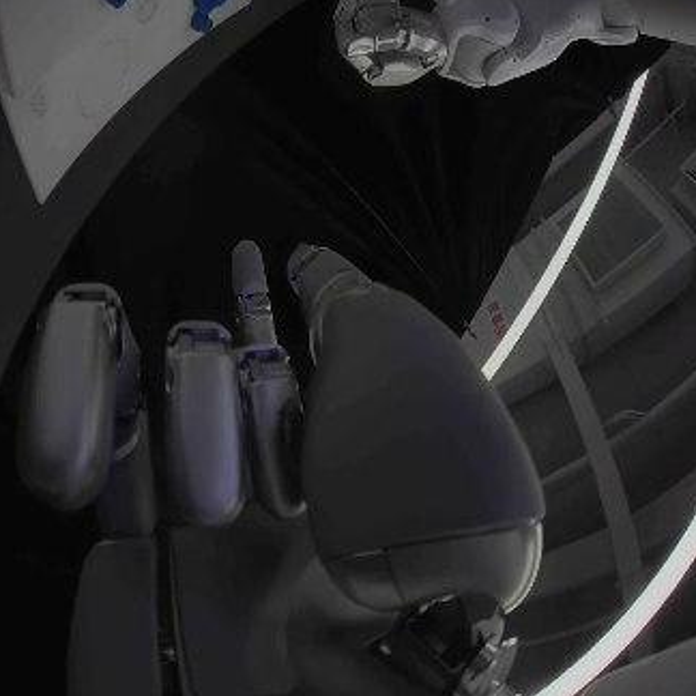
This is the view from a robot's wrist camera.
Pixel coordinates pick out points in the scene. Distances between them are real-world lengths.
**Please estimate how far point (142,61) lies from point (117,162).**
It comes to 11.7 centimetres.

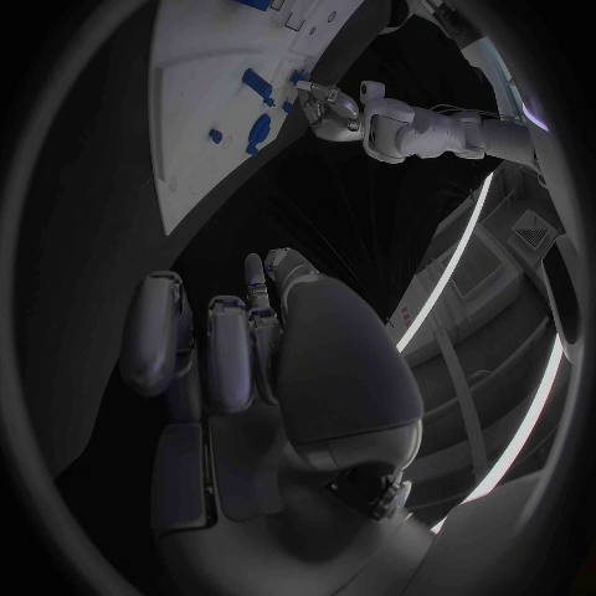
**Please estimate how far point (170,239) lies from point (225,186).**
It comes to 16.5 centimetres.

